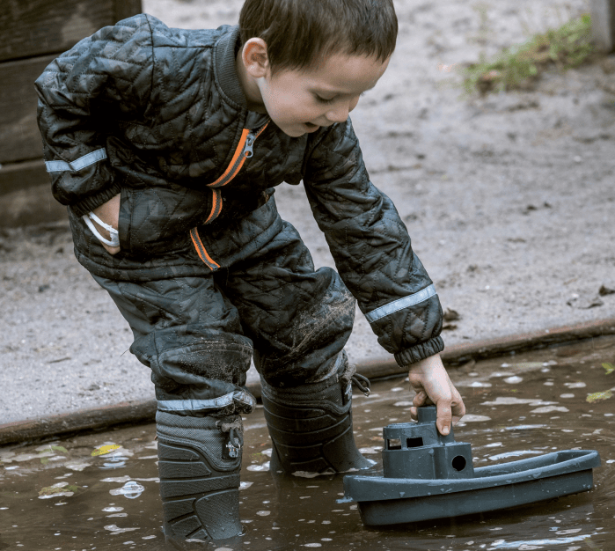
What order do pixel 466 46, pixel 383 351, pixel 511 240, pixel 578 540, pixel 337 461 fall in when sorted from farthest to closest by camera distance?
pixel 466 46 → pixel 511 240 → pixel 383 351 → pixel 337 461 → pixel 578 540

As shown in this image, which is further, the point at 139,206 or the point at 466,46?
the point at 466,46

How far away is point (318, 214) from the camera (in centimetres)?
470

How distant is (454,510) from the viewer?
4.19 metres

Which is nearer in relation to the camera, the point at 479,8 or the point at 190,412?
the point at 190,412

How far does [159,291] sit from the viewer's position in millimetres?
4413

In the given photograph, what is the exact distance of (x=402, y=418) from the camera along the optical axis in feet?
18.7

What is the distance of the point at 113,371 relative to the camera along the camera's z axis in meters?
6.48

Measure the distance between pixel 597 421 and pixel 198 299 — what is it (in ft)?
4.44

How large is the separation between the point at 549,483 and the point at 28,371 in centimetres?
268

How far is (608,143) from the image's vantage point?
11037mm

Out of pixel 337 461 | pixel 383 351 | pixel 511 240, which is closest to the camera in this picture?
pixel 337 461

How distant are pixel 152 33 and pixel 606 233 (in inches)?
176

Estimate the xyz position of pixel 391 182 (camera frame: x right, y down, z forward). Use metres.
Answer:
(0.44, -0.48, 10.50)

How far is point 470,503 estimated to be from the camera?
4191 millimetres

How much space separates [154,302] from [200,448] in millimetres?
335

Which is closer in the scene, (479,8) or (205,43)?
(205,43)

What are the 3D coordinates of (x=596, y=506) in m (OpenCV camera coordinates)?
(0.62, 0.49, 4.28)

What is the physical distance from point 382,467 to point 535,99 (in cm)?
758

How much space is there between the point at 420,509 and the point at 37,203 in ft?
18.8

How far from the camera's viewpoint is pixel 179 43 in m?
4.27

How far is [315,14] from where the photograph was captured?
12.4ft

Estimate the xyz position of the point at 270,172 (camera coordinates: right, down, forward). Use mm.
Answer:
(-81, -225, 4422)
